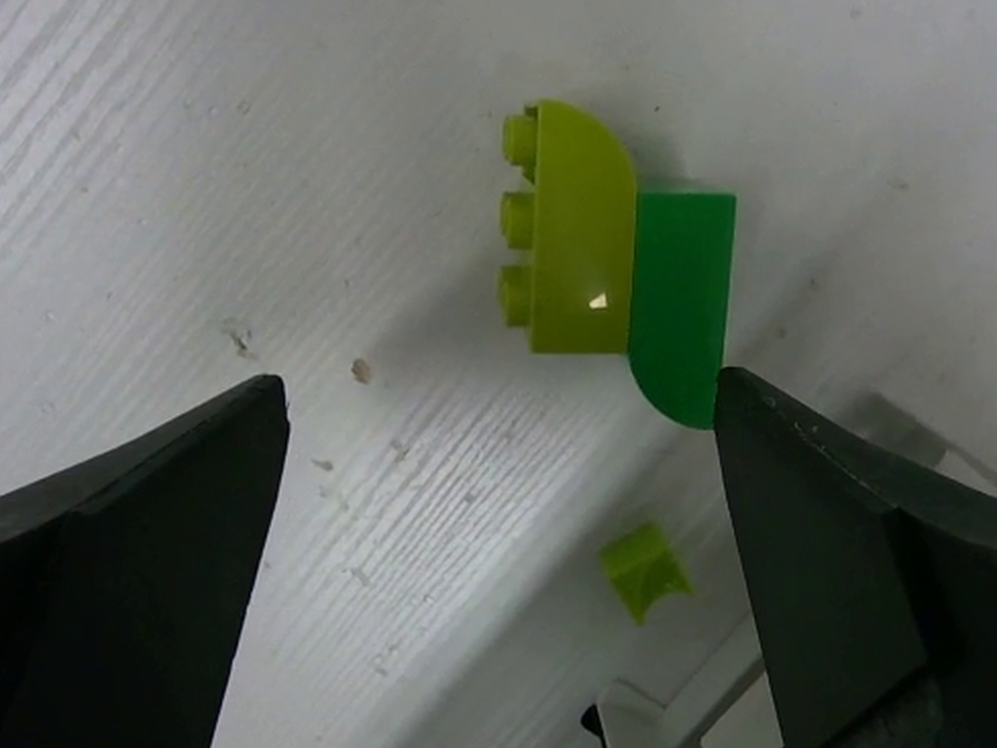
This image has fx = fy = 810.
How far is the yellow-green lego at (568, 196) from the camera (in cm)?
14.9
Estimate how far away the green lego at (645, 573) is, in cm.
18.8
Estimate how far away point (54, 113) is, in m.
0.17
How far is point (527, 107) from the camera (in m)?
0.17
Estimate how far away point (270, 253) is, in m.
0.18
